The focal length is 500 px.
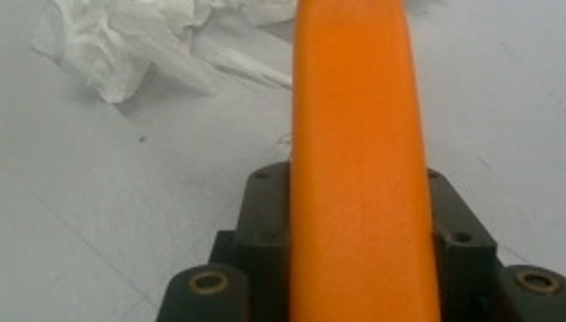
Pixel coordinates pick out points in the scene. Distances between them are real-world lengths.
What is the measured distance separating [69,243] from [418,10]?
0.185 m

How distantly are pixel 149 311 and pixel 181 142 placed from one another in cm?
7.0

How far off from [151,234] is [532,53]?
0.180 metres

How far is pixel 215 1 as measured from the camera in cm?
23.8

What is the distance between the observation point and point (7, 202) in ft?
0.655

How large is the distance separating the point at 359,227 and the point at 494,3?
7.87 inches

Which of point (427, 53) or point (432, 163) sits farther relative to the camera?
point (427, 53)

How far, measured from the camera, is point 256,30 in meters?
0.237

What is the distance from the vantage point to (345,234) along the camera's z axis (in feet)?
0.258

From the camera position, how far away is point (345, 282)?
75mm

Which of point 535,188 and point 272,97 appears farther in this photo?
point 272,97

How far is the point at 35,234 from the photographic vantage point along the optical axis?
19.1 cm

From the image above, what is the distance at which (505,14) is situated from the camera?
0.231m

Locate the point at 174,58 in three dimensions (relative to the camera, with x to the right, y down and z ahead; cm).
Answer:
(-4.5, -4.2, 20.8)

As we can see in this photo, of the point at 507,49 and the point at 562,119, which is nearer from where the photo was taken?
the point at 562,119

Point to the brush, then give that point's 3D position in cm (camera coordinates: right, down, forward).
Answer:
[361,131], at (1.4, -0.5, 8.7)

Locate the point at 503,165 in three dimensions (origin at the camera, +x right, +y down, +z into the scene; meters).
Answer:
(0.086, 0.002, 0.190)

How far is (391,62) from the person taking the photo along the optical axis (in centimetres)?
9.2
